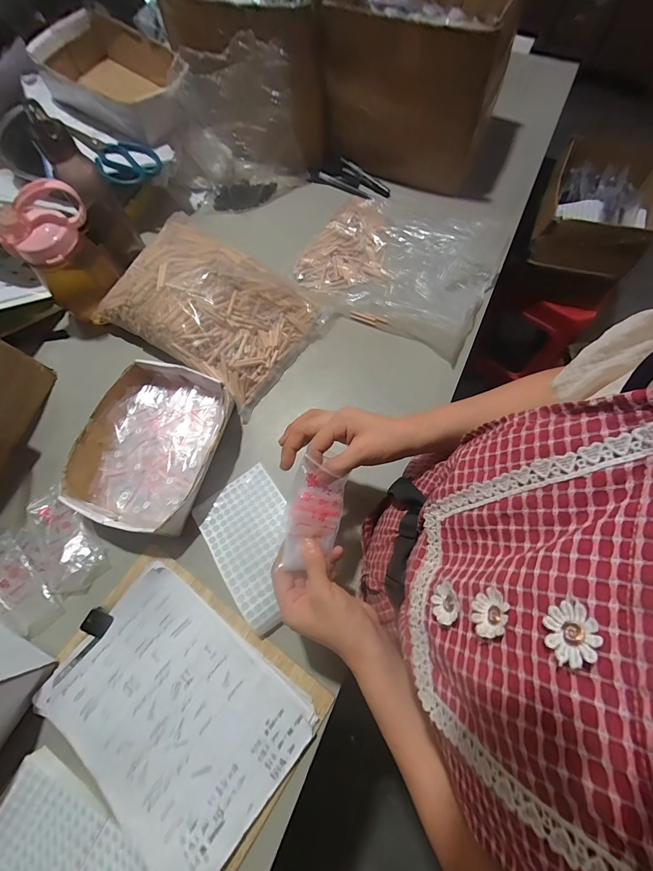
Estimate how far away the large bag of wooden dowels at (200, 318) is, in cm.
58.5
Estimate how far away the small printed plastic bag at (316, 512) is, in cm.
37.5
